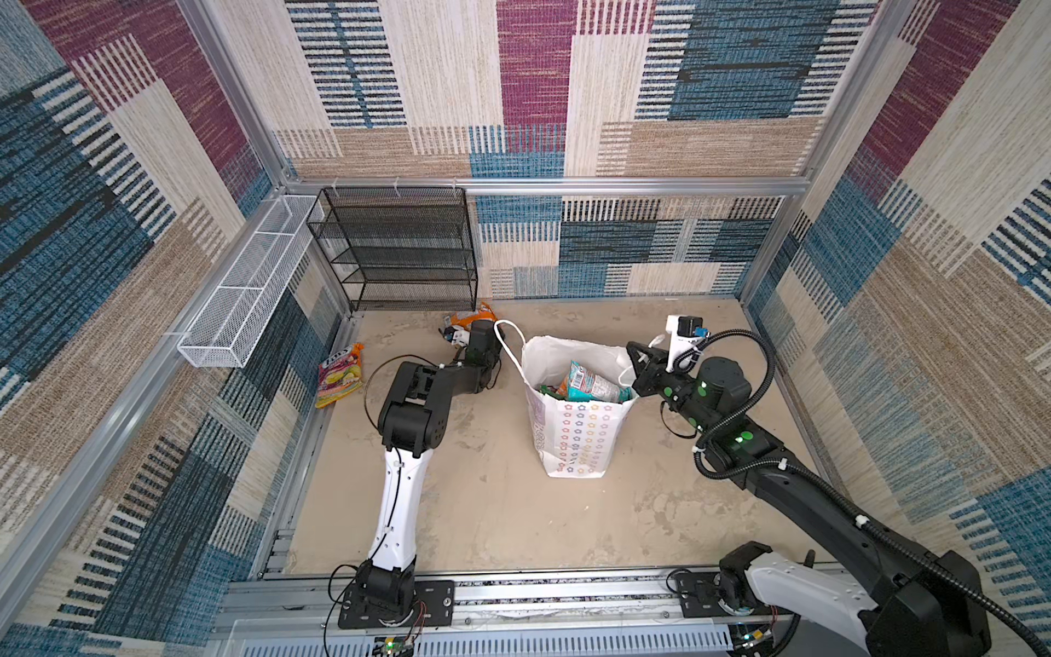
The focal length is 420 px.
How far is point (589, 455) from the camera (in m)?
0.834
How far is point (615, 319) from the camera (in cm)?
120.0
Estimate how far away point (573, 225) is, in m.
1.100
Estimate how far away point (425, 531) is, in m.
0.830
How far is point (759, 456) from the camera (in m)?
0.553
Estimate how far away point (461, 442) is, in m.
0.956
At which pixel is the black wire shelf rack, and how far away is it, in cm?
(390, 248), 113.2 cm
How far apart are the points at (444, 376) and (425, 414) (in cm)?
6.6
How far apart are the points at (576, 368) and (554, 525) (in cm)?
32.3
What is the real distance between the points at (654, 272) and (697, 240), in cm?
14.5
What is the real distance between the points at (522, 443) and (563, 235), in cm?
55.9
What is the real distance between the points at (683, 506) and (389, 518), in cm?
58.3
